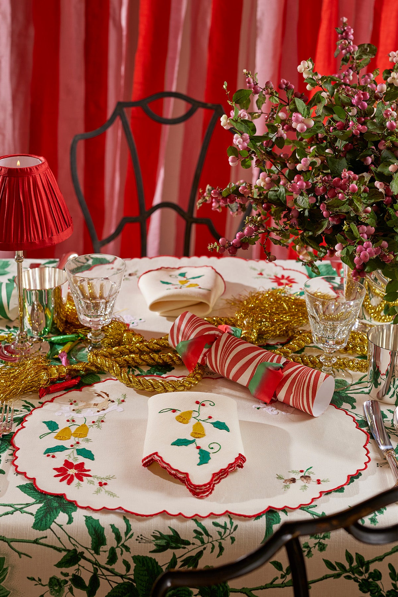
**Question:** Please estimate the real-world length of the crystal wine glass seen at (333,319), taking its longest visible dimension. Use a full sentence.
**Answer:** At its longest, the crystal wine glass seen at (333,319) measures roughly 16 cm.

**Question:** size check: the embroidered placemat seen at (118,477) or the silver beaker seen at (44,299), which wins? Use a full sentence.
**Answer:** The bigger of the two, the embroidered placemat seen at (118,477) or the silver beaker seen at (44,299), is the embroidered placemat.

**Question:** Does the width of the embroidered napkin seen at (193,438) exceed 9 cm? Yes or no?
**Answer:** yes

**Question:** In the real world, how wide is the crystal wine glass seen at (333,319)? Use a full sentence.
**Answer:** The breadth of the crystal wine glass seen at (333,319) is about 7 cm.

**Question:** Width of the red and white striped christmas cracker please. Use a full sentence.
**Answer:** Measured across, the red and white striped christmas cracker comes to 6 cm.

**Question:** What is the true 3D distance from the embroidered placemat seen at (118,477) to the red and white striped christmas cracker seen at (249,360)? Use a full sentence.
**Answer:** The distance separating the embroidered placemat seen at (118,477) and the red and white striped christmas cracker seen at (249,360) is roughly 27 cm.

